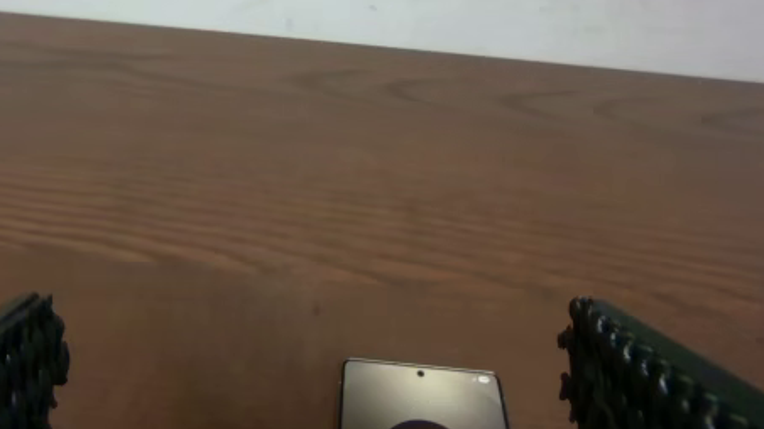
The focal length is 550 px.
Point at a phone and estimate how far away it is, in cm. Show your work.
Pixel: (403, 401)
Opposite edges: (340, 397), (502, 397)
Size in the image = 502 - 340 = 162 px
Actual size ≈ 7.6 cm
Distance = focal length * actual size / size in the image = 550 * 7.6 / 162 = 25.8 cm
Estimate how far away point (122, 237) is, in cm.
33.7
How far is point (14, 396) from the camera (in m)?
0.085
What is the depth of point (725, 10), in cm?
58.4
